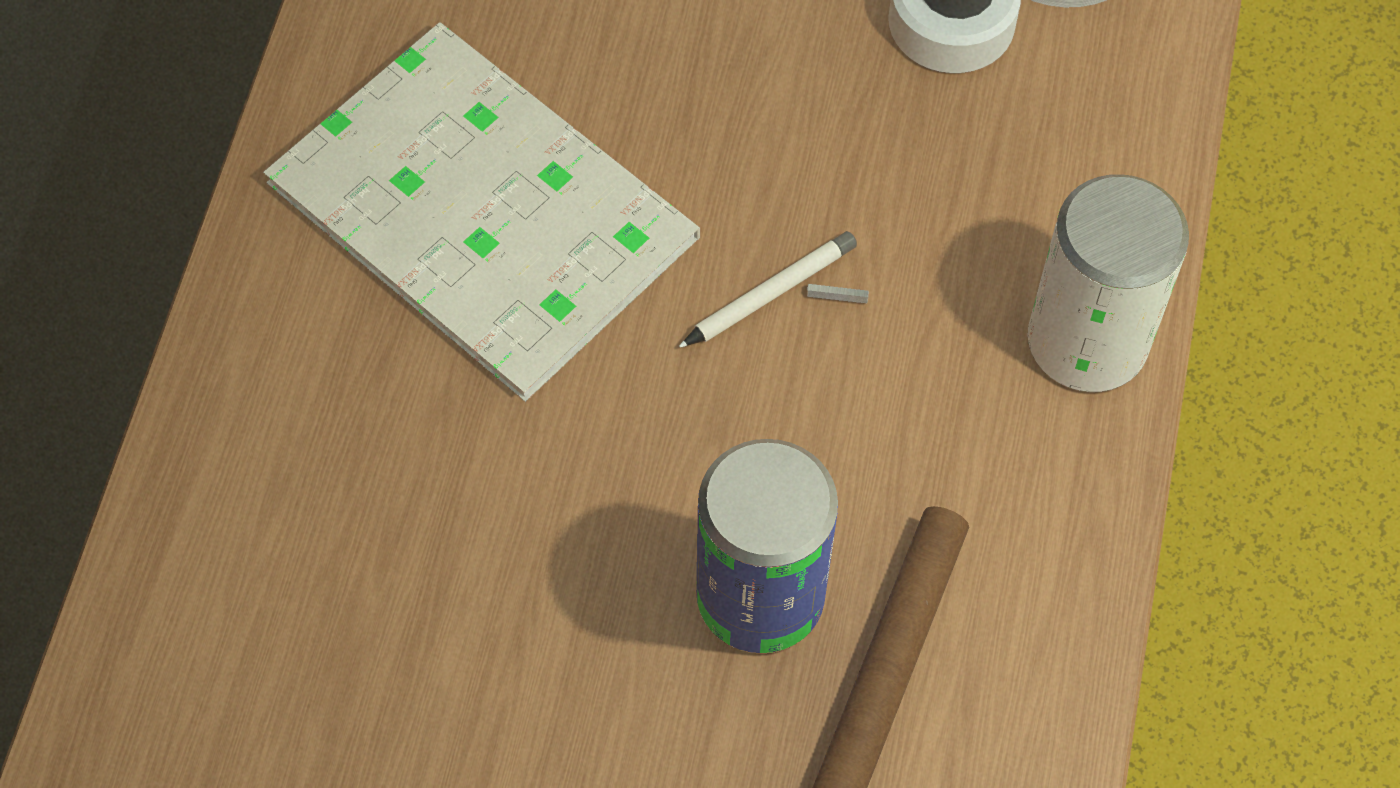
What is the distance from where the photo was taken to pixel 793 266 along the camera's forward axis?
133.0cm

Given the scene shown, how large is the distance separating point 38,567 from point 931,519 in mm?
747

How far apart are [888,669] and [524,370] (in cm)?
25.5

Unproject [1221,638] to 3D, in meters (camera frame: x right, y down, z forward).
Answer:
(0.411, 0.193, 1.919)

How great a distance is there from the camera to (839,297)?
1.327 meters

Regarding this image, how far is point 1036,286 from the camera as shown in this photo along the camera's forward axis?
133.7 centimetres

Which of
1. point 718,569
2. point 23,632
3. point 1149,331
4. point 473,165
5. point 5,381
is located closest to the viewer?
point 718,569

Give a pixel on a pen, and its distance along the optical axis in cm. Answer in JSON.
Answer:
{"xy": [771, 289], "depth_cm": 132.3}

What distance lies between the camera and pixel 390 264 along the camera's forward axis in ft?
4.350

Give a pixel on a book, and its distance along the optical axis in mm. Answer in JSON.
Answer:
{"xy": [482, 209], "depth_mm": 1342}

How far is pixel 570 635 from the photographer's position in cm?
124.2

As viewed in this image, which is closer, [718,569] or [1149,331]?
[718,569]

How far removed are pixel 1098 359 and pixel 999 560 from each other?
117 mm

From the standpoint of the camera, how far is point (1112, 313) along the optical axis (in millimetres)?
1225

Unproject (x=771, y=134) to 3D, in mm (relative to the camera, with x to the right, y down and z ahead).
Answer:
(41, -147, 1380)

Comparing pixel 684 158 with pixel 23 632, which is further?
pixel 23 632

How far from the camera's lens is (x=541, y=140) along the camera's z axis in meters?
1.363

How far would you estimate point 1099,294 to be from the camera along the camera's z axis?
1.212m

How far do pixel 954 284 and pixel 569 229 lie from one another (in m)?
0.214
